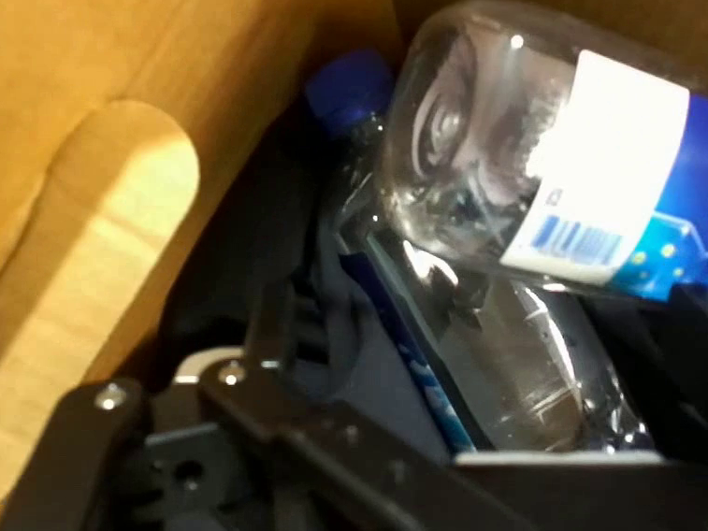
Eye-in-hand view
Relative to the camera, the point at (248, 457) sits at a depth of 11.0 cm.
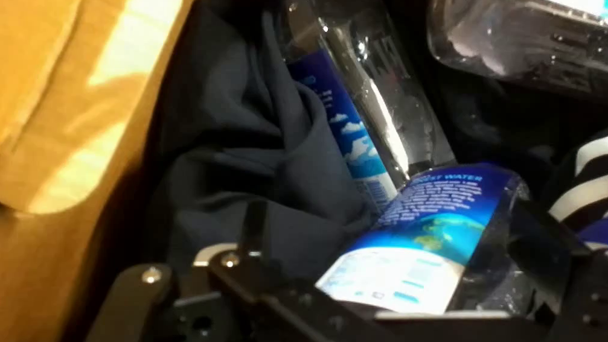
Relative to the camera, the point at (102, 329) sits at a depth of 9.0 cm.
